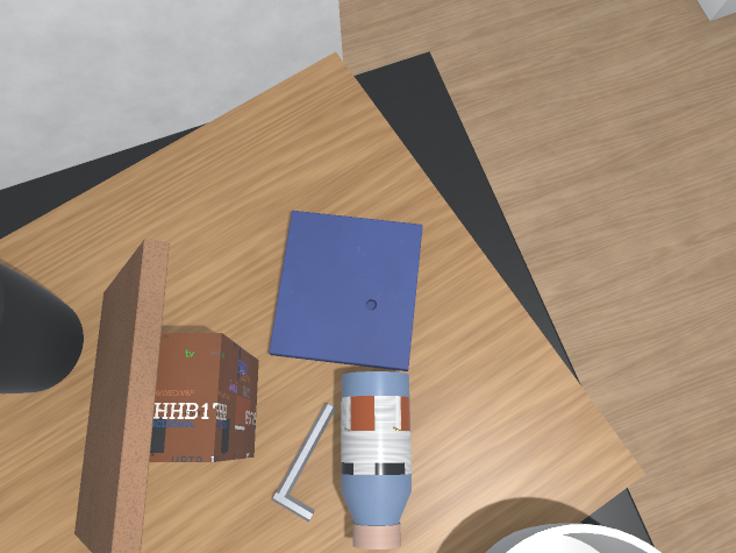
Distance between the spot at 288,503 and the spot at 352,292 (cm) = 15
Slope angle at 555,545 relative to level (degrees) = 0
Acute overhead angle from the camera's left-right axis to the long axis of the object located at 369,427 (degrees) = 90
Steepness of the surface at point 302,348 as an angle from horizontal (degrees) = 0
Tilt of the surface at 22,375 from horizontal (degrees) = 87
